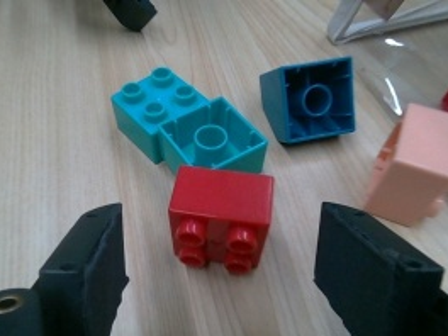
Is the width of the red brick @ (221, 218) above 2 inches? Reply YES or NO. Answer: NO
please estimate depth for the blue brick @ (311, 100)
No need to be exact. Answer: Maybe 16 centimeters.
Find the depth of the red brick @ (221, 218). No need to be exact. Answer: Looks like 11 centimeters.
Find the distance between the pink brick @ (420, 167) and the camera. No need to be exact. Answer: 12 centimeters or so.
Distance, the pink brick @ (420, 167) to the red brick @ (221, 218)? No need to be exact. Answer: Estimated: 7 centimeters.
